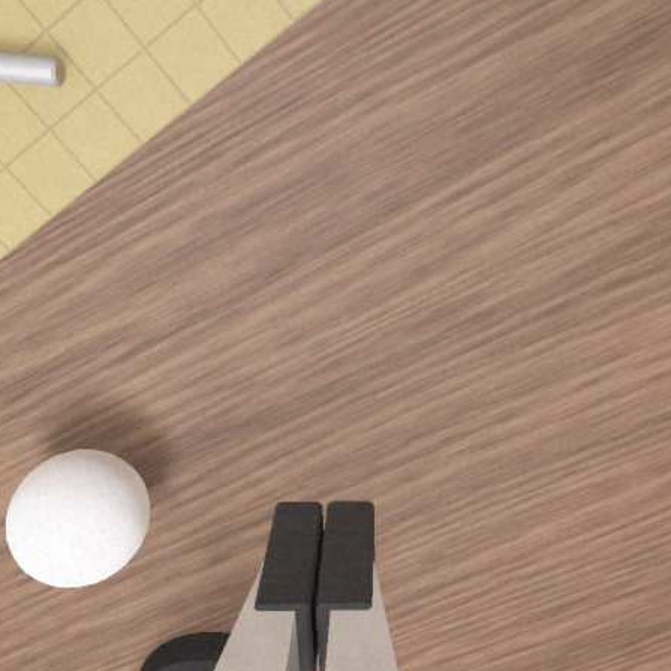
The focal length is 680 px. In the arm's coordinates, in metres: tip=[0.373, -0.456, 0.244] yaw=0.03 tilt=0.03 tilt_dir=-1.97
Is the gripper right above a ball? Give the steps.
Ball: pixel (78, 518)
Going straight down, the gripper lands at: (361, 228)
Offset right in the image ≈ -0.112 m
Offset up in the image ≈ -0.104 m
Image right, in the arm's axes = (cos(yaw), sin(yaw)) = (cos(0.03), sin(0.03)) = (1.000, 0.030)
Image up, in the arm's axes = (-sin(yaw), cos(yaw)) = (-0.030, 1.000)
Move = offset right × image right + offset up × image up = -0.112 × (1.000, 0.030) + (-0.104) × (-0.030, 1.000) = (-0.109, -0.107) m
New position = tip + move = (0.373, -0.456) + (-0.109, -0.107) = (0.264, -0.563) m
Distance to move = √((-0.109)² + (-0.107)²) = 0.153 m
Lined up (within 0.02 m)? 0.153 ≥ 0.02, so no
